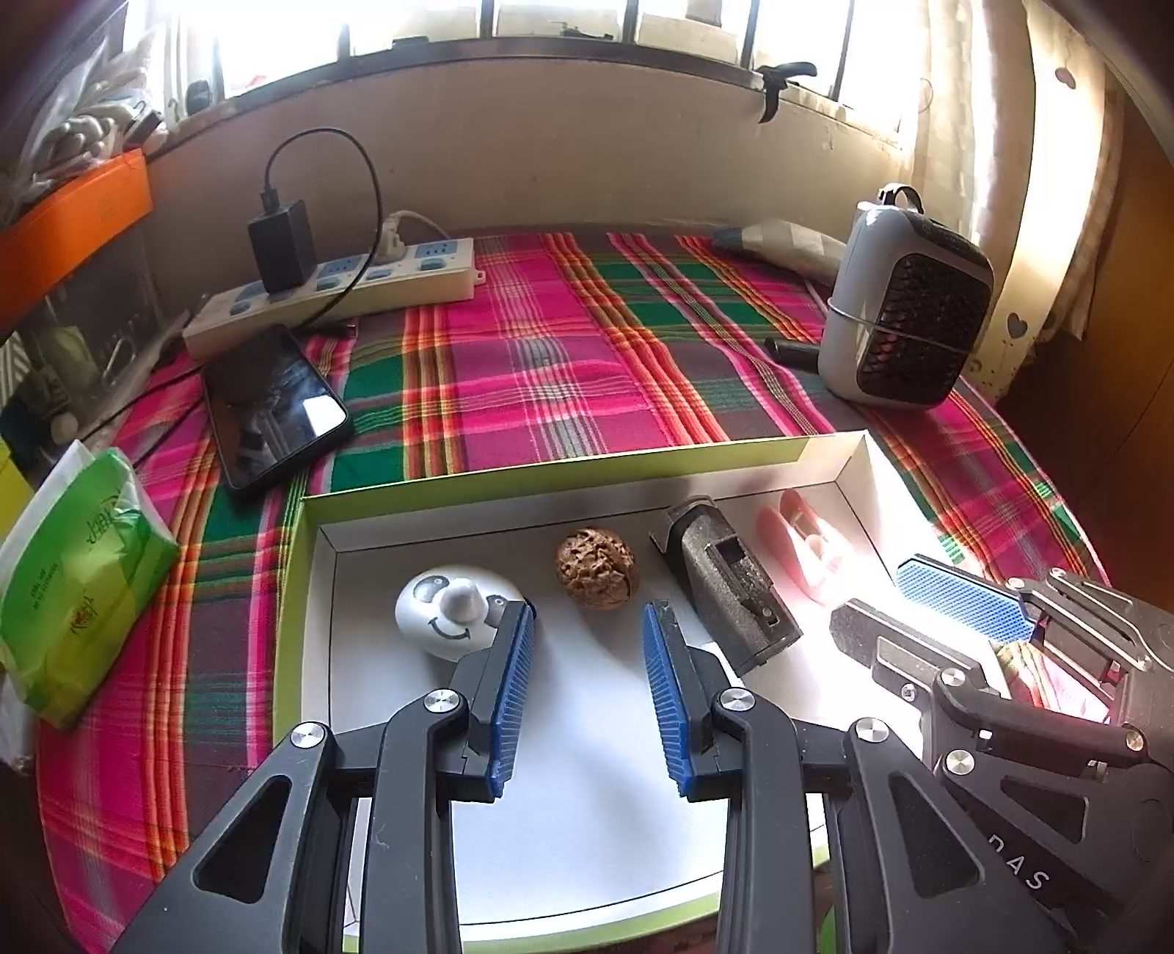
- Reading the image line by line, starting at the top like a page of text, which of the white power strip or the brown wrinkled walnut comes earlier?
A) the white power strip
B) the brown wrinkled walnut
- A
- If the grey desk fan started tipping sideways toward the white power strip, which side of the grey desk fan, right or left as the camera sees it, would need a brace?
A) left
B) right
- A
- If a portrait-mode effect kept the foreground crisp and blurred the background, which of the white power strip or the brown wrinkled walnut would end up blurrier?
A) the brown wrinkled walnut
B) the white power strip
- B
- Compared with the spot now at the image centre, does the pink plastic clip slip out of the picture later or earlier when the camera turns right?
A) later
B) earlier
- A
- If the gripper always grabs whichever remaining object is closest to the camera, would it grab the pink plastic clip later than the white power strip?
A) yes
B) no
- B
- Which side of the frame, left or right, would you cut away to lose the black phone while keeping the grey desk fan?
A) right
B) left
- B
